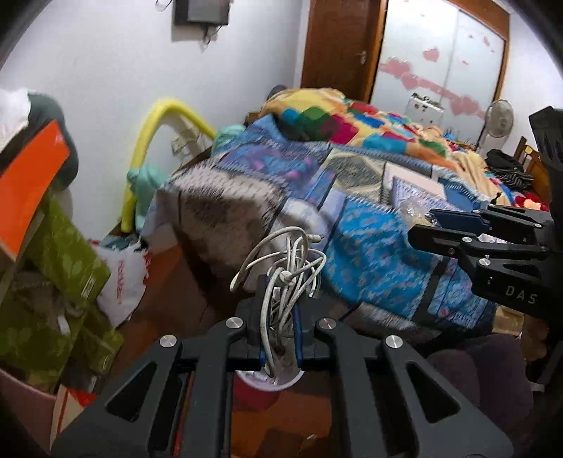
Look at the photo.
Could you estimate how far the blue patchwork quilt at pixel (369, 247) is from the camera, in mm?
around 389 millimetres
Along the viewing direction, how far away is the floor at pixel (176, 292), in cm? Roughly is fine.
around 74 centimetres
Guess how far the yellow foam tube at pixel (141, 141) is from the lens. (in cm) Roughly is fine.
around 80 centimetres
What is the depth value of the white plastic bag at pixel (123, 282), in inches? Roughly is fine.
around 24 inches
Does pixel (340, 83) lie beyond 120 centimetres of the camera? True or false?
true
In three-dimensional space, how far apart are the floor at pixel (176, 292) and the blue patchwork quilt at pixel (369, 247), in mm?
around 710 millimetres
